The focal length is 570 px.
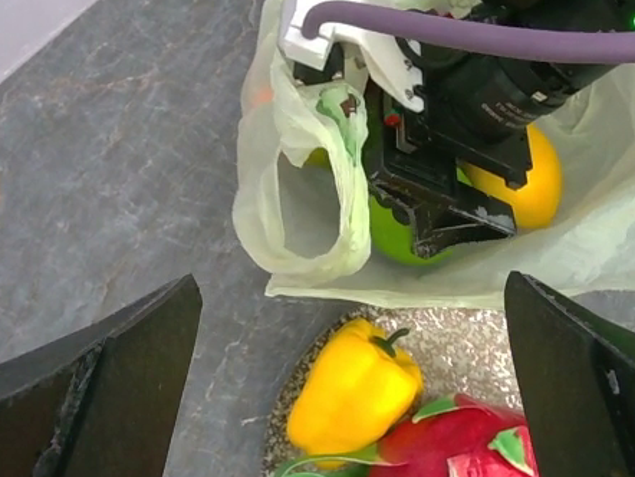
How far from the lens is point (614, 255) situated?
317 millimetres

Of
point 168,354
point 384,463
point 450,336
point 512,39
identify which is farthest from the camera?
point 450,336

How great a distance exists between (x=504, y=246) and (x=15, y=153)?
0.417 metres

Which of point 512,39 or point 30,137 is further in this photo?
point 30,137

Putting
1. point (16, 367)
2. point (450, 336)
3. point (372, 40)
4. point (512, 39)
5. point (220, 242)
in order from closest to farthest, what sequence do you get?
point (16, 367)
point (512, 39)
point (372, 40)
point (450, 336)
point (220, 242)

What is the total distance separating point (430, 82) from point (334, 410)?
203 mm

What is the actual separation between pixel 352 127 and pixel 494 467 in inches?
7.86

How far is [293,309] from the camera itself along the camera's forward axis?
44.2 centimetres

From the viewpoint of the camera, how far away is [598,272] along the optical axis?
12.56 inches

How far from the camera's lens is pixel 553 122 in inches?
18.01

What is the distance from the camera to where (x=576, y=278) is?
1.056 feet

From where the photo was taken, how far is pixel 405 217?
334mm

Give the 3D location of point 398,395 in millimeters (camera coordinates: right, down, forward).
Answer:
(50, 96, 345)

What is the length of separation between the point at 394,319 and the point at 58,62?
380mm

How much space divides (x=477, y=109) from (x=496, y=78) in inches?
0.78

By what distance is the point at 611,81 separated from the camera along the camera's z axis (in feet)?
1.486

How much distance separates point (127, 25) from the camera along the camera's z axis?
0.524 m

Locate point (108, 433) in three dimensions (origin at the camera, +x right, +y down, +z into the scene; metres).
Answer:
(-0.035, 0.033, 0.099)

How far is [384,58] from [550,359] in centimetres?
18.1

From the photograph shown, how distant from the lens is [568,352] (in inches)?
4.08

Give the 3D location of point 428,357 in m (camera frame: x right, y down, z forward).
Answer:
(0.082, 0.087, 0.414)

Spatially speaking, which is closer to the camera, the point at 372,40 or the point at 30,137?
the point at 372,40

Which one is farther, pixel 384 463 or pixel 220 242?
pixel 220 242
